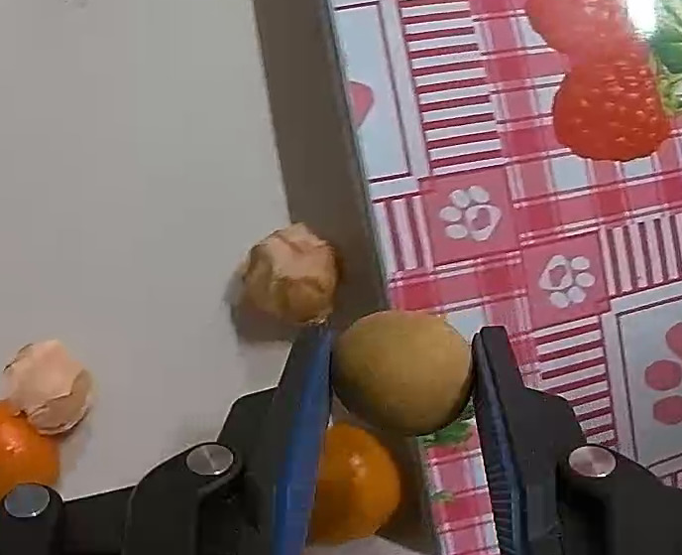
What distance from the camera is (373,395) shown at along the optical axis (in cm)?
11.3

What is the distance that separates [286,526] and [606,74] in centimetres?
19.3

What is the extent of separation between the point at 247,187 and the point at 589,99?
0.407 feet

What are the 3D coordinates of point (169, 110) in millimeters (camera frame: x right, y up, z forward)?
(-59, 55, 196)

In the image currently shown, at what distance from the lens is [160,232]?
7.82 inches

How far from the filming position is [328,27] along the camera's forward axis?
0.167 metres

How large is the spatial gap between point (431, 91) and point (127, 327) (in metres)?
0.131

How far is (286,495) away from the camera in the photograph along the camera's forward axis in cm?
7.6

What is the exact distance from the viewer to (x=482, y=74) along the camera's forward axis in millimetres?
199

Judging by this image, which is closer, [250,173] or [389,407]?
[389,407]

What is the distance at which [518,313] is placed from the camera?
0.203 metres

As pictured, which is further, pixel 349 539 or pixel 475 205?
pixel 475 205

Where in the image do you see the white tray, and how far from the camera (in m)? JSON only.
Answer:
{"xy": [50, 64], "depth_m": 0.195}

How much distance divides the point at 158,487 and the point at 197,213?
0.137 metres

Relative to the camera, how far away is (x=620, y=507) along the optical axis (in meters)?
0.065

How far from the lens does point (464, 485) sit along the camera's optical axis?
0.675 feet

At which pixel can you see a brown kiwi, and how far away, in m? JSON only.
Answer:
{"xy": [404, 370], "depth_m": 0.111}

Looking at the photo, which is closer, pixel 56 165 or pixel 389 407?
pixel 389 407

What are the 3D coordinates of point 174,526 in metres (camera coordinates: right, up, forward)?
(-0.020, -0.030, 0.066)
